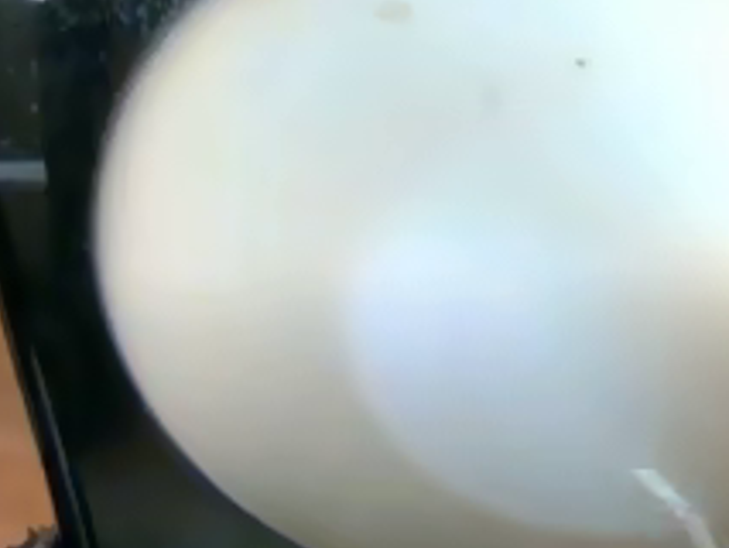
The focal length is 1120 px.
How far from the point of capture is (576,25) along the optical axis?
6.5cm

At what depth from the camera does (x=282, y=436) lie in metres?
0.08

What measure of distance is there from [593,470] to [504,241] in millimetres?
20

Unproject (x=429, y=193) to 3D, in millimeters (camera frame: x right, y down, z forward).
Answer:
(4, -5, 71)

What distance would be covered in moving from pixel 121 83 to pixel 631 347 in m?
0.04

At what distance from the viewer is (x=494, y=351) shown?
75 mm

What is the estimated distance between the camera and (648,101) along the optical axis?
0.07 meters

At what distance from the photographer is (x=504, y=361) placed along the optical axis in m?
0.08

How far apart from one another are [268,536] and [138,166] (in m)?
0.03

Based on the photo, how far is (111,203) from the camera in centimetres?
7.5

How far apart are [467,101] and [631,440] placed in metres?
0.03

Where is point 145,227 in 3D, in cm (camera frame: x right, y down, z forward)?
(-1.4, -0.3, 7.5)

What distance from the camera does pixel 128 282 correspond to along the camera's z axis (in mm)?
78

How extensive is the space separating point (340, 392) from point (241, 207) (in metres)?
0.01

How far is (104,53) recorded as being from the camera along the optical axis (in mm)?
71

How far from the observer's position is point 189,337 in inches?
3.10

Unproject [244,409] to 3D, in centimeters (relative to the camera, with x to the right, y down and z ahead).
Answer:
(-0.8, 0.9, 8.1)
